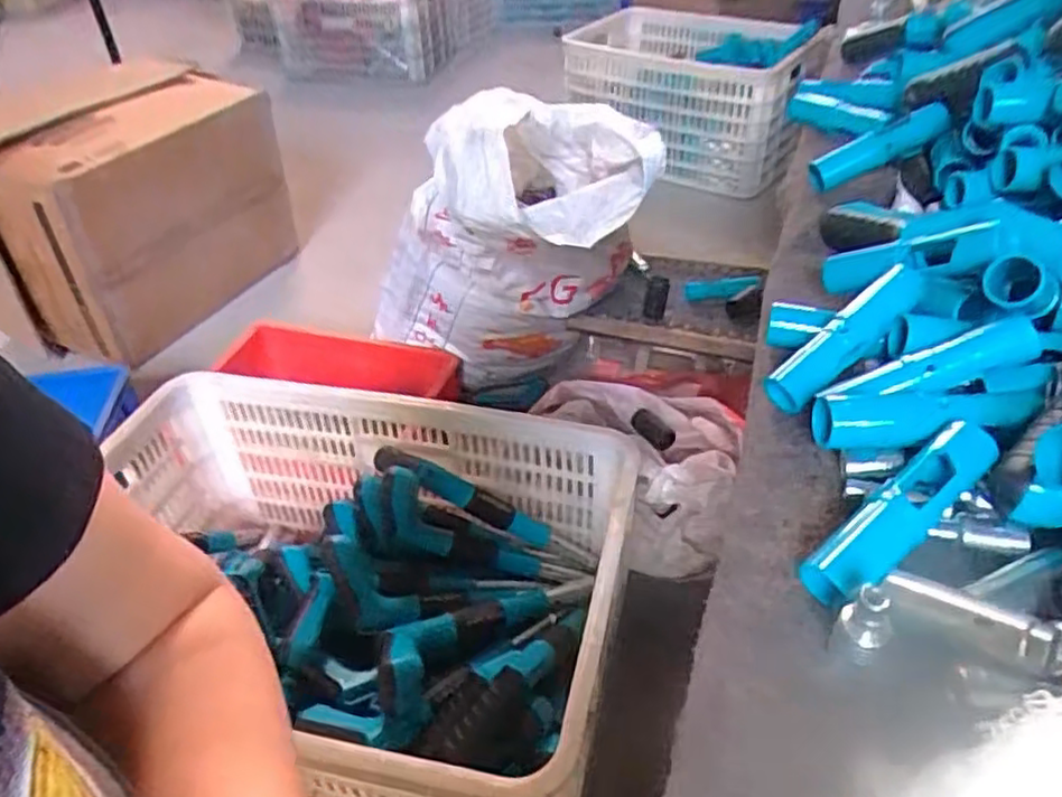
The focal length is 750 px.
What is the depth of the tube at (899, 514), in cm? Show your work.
Endpoints: (815, 599), (984, 430)
True span ≈ 12.2 cm
Span in the image = √((984 - 815)² + (599 - 430)²) = 239 px
Depth = focal length × true span / span in the image = 750 × 12.2 / 239 = 38.3 cm
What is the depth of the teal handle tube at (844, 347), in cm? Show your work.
Endpoints: (773, 405), (920, 272)
True span ≈ 13.0 cm
Span in the image = √((920 - 773)² + (405 - 272)²) = 198 px
Depth = focal length × true span / span in the image = 750 × 13.0 / 198 = 49.2 cm
